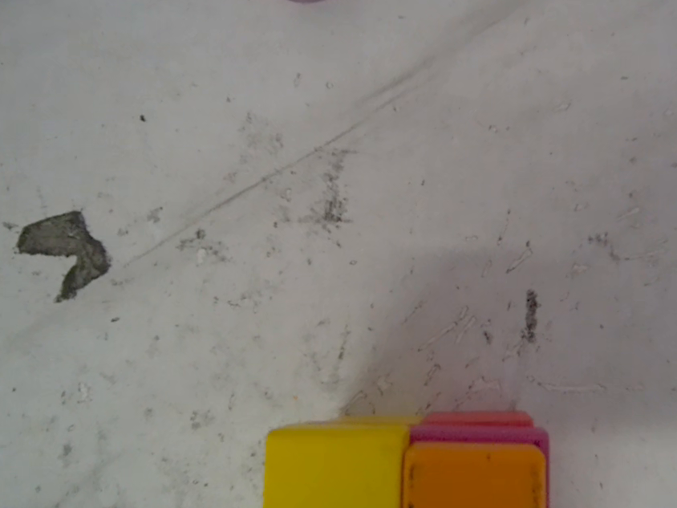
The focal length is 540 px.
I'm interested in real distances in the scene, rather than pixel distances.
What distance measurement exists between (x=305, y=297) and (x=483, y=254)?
5.9 centimetres

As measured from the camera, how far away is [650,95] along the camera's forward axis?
16.3 centimetres

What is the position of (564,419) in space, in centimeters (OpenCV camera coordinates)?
(6.9, 4.8, 15.4)

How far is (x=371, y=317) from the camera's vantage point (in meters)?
0.175

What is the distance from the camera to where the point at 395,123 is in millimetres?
184

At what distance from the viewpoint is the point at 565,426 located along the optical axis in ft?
0.503

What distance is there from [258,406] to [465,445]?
0.087m

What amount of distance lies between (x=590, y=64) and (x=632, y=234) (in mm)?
56

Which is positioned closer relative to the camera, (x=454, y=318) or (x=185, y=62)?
(x=454, y=318)

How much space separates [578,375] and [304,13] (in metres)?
0.147

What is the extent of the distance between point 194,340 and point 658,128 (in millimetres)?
164

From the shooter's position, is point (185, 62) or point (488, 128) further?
point (185, 62)

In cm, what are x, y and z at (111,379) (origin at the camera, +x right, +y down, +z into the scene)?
(-6.9, 3.8, 19.4)

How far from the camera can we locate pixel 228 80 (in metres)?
0.201

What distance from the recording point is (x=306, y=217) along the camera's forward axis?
7.32 inches

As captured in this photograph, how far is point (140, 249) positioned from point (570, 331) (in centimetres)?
14.2

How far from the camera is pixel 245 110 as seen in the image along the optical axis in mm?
198

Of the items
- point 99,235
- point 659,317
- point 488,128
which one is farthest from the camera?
point 99,235

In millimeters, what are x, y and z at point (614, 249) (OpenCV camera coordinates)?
(88, -1, 158)

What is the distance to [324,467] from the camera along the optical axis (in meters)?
0.113

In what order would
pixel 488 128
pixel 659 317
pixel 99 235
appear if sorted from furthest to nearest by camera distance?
pixel 99 235, pixel 488 128, pixel 659 317

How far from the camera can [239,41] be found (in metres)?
0.203

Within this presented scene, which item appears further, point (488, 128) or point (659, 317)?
point (488, 128)
